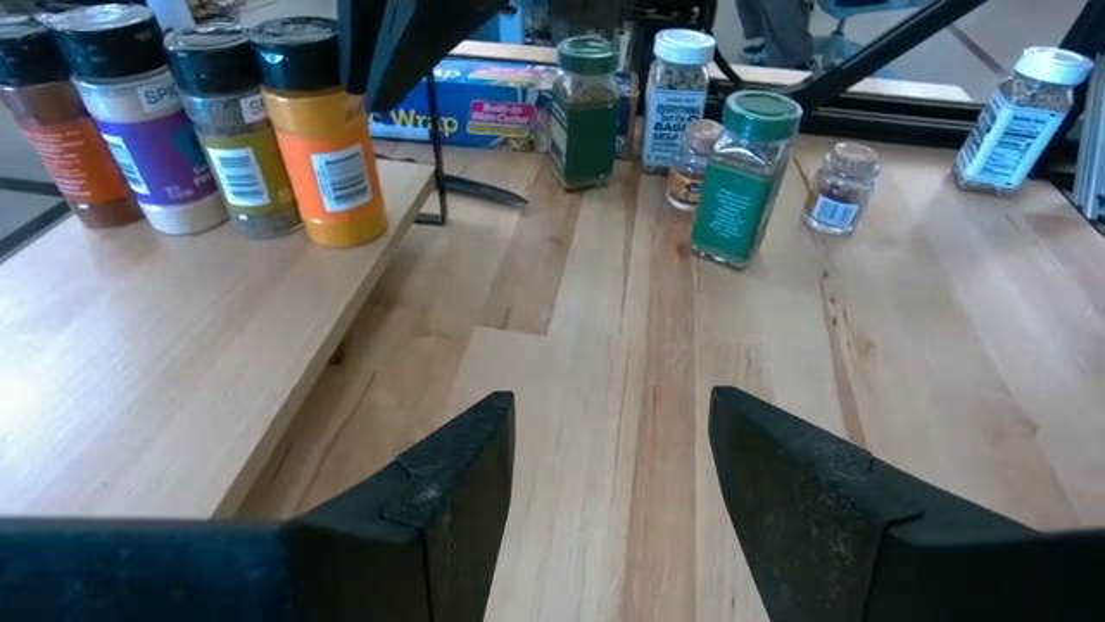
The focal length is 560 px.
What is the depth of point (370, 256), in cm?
31.5
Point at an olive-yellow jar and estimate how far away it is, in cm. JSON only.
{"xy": [233, 140], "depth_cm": 28.1}
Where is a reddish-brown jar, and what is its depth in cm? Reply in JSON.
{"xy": [63, 128], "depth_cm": 28.5}
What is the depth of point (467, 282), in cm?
37.0
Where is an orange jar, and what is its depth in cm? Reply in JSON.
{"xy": [323, 147], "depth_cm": 27.5}
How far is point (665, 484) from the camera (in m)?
0.267
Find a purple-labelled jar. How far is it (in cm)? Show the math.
Pixel: (142, 128)
Edges: (102, 134), (181, 105)
Apparent size = √((181 - 102)² + (134 - 105)²) = 84 px
True size ≈ 4.2 cm
Distance = focal length · true size / apparent size = 560 · 4.2 / 84 = 28.0 cm
